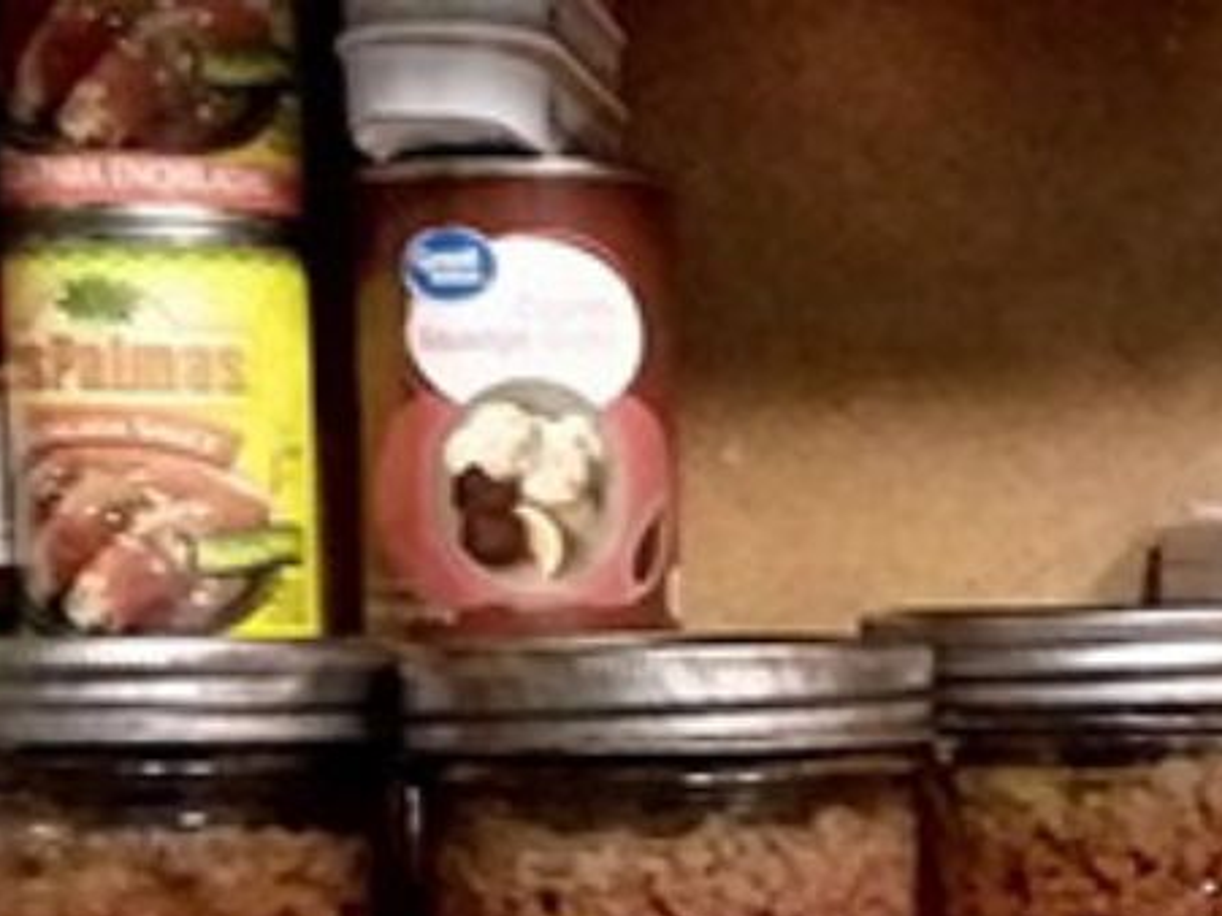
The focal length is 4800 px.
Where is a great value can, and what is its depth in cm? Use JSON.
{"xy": [518, 397], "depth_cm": 98.6}
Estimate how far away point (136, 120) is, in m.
0.989
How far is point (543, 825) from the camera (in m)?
0.845
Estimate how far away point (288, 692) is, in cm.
85.5
